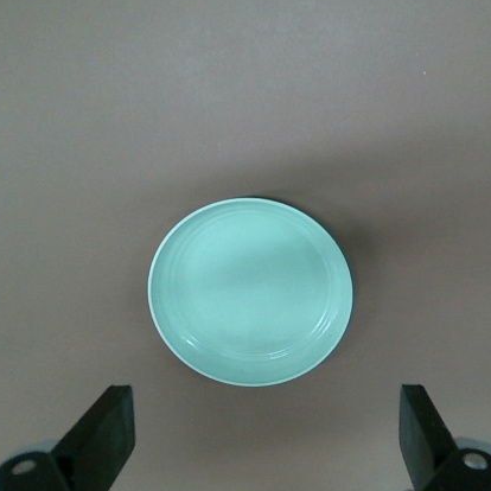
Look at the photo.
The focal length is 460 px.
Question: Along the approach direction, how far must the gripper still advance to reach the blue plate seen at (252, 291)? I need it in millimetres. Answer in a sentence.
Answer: Along the tool axis, the blue plate seen at (252, 291) sits beyond the tool tip by 298 mm.

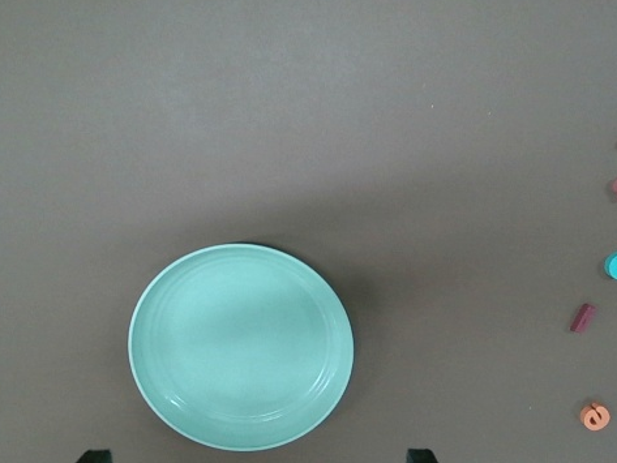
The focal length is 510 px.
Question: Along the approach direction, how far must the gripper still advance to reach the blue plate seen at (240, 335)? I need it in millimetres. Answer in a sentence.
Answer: Along the tool axis, the blue plate seen at (240, 335) sits beyond the tool tip by 297 mm.

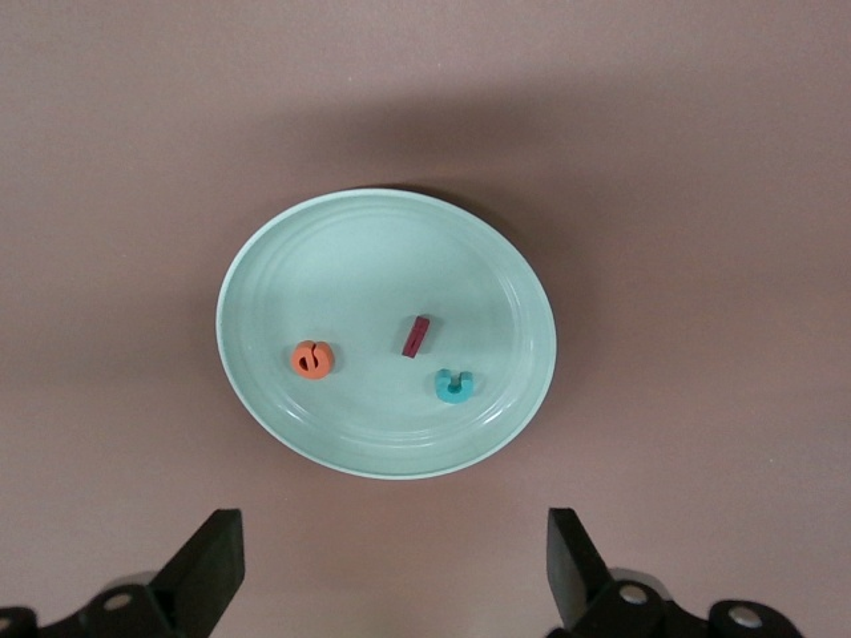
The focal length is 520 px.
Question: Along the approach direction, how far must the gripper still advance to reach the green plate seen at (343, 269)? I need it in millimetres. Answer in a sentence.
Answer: Along the tool axis, the green plate seen at (343, 269) sits beyond the tool tip by 142 mm.

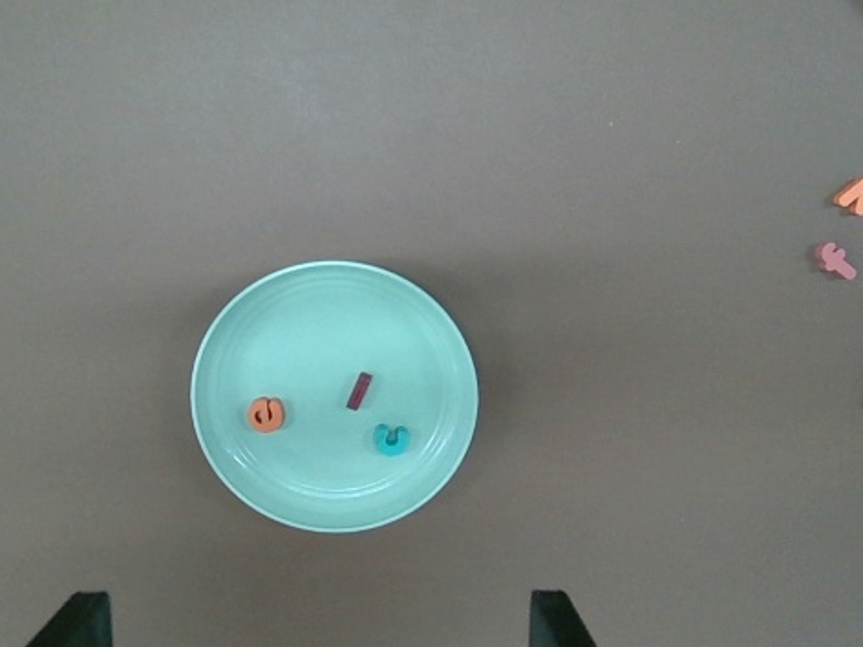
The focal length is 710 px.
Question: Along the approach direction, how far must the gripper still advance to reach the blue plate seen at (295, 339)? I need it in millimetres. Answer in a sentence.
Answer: Along the tool axis, the blue plate seen at (295, 339) sits beyond the tool tip by 338 mm.

